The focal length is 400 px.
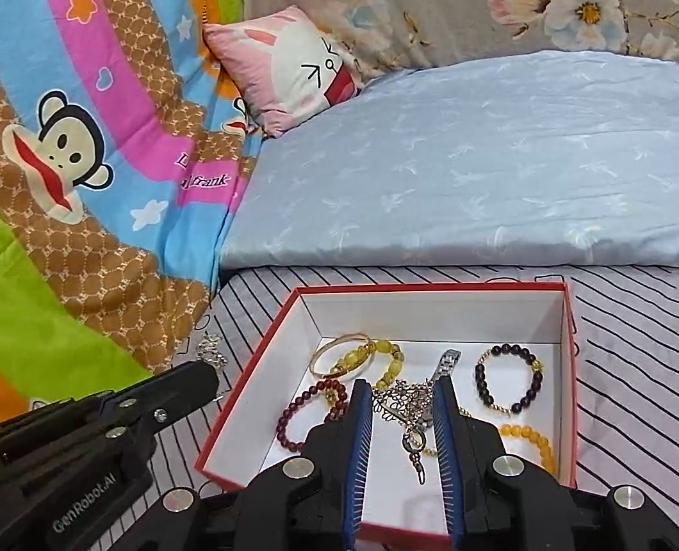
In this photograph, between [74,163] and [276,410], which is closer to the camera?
[276,410]

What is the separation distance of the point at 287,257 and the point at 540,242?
29.0 centimetres

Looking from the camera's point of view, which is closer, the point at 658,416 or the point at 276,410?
the point at 658,416

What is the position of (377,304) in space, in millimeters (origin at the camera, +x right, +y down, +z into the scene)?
(32, 24, 330)

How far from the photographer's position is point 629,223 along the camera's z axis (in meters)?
0.31

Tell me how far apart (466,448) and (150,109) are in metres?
0.76

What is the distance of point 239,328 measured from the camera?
445mm

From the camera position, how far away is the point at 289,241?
485 millimetres

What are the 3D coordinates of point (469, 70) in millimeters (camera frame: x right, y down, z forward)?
(316, -537, 891)

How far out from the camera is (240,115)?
815mm

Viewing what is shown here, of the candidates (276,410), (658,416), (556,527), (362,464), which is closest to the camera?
(556,527)

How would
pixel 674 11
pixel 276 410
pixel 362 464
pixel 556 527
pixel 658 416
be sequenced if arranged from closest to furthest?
pixel 556 527, pixel 362 464, pixel 658 416, pixel 276 410, pixel 674 11

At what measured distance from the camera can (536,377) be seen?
26.2 cm

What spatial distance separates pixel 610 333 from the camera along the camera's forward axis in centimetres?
26.8

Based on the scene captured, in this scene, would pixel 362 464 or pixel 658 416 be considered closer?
pixel 362 464

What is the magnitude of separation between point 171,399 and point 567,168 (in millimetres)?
487

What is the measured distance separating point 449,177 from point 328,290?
0.25m

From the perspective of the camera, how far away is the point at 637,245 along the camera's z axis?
296mm

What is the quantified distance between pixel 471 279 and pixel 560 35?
872 millimetres

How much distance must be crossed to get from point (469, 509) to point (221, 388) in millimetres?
350

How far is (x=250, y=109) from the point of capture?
90.3 cm

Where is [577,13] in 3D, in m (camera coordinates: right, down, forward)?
(0.566, -0.689, 0.713)

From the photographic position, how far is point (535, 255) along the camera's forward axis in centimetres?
34.9
